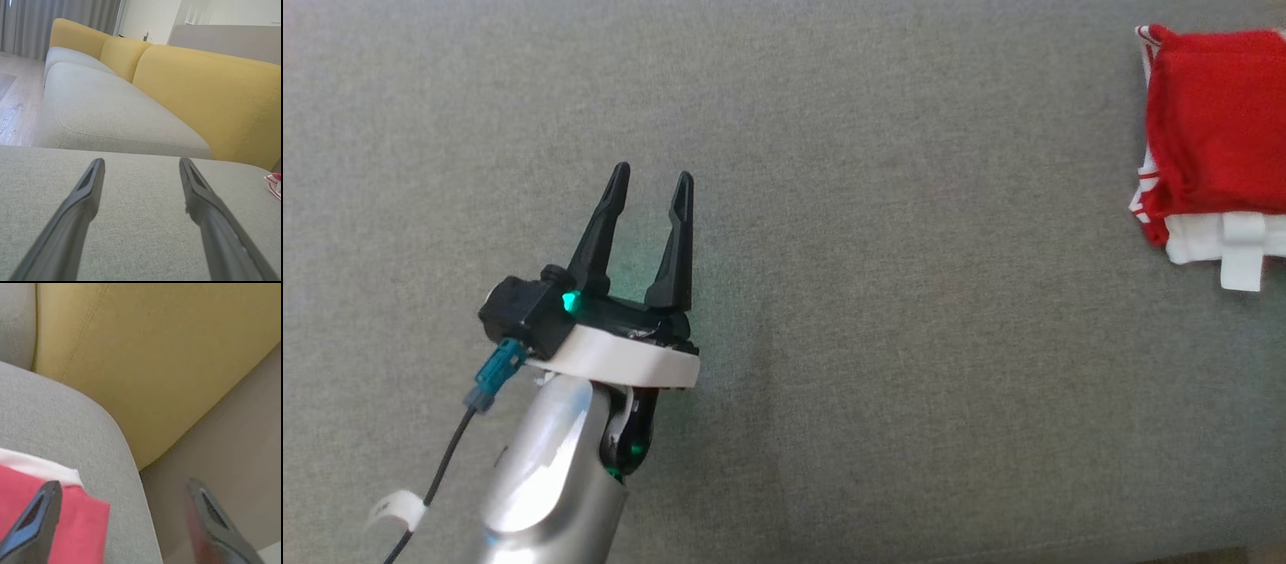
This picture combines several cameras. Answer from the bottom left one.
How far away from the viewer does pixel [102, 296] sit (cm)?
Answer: 38.5 cm
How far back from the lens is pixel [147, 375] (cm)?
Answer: 46.5 cm
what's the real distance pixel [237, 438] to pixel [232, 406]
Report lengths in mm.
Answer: 57 mm
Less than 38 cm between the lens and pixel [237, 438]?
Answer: no
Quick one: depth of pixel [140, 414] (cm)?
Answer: 52.0 cm
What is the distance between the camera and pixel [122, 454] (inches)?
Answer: 13.7 in
